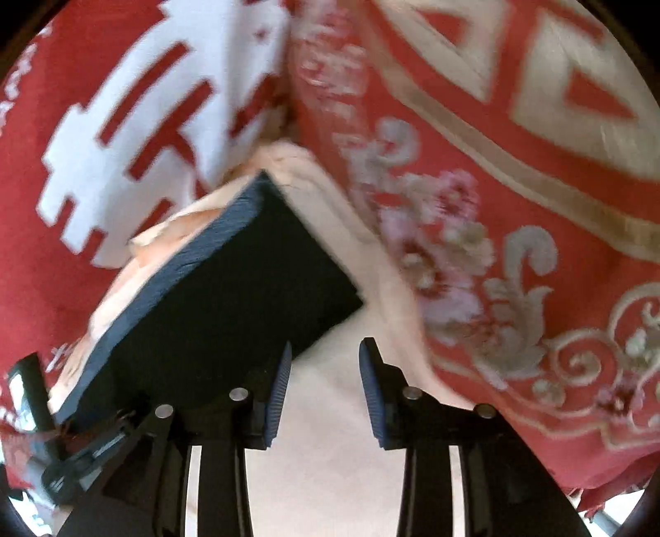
dist the surface at <284, 372> to the surface at <332, 485>?
A: 4in
B: 20in
C: 9in
D: 43in
Answer: A
Depth reading at the surface at <423, 338>?
A: 4in
B: 6in
Answer: B
Does the camera see the surface at <332, 485> at a greater distance than the surface at <406, 418>?
A: Yes
B: No
Answer: A
please estimate depth for the surface at <389, 377>
A: 3in
B: 2in
Answer: A
Depth to the surface at <403, 337>, please.
A: 6in
B: 3in
Answer: A
Can you measure the surface at <423, 338> to the surface at <276, 380>?
A: 7in
B: 2in
C: 12in
D: 4in
Answer: D
